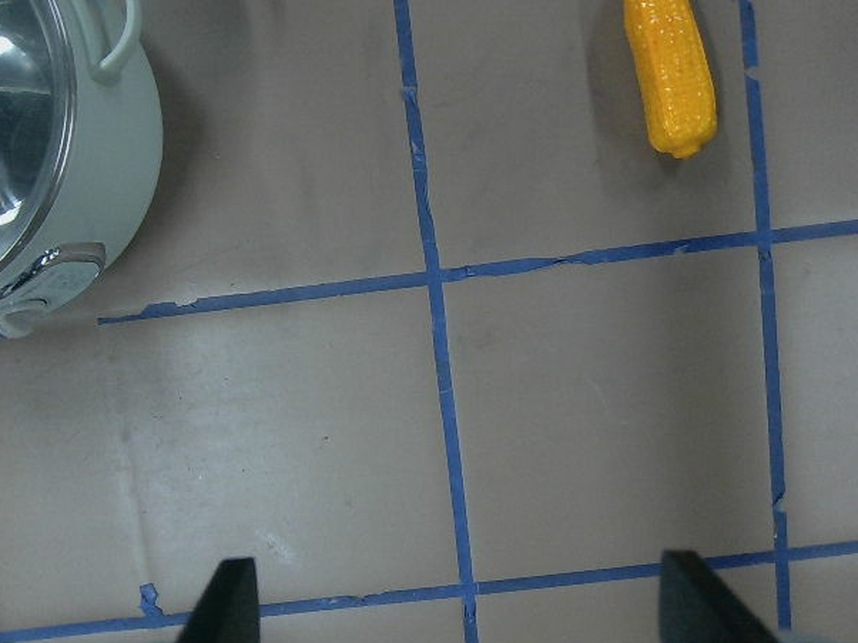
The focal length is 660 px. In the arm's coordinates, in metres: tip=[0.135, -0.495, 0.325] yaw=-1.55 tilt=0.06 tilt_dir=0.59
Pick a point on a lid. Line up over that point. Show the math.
Lid: at (7, 80)
Spot straight below the gripper: (437, 390)
Offset right in the picture ≈ -0.271 m
Offset up in the picture ≈ 0.209 m
Picture right, in the arm's axes = (cos(yaw), sin(yaw)) = (cos(-1.55), sin(-1.55)) = (0.021, -1.000)
Picture up, in the arm's axes = (-sin(yaw), cos(yaw)) = (1.000, 0.021)
Move = offset right × picture right + offset up × picture up = -0.271 × (0.021, -1.000) + 0.209 × (1.000, 0.021) = (0.203, 0.275) m
Goal = tip + move = (0.135, -0.495) + (0.203, 0.275) = (0.338, -0.220) m
Length of the move = √(0.203² + 0.275²) = 0.342 m
Lined up to begin with (within 0.02 m)? 0.342 ≥ 0.02, so no
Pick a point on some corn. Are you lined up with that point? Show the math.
Corn: at (663, 34)
Spot straight below the gripper: (437, 390)
Offset right in the picture ≈ 0.146 m
Offset up in the picture ≈ 0.234 m
Picture right, in the arm's axes = (cos(yaw), sin(yaw)) = (cos(-1.55), sin(-1.55)) = (0.021, -1.000)
Picture up, in the arm's axes = (-sin(yaw), cos(yaw)) = (1.000, 0.021)
Move = offset right × picture right + offset up × picture up = 0.146 × (0.021, -1.000) + 0.234 × (1.000, 0.021) = (0.237, -0.141) m
Goal = tip + move = (0.135, -0.495) + (0.237, -0.141) = (0.372, -0.636) m
Length of the move = √(0.237² + (-0.141)²) = 0.276 m
Lined up (within 0.02 m)? 0.276 ≥ 0.02, so no
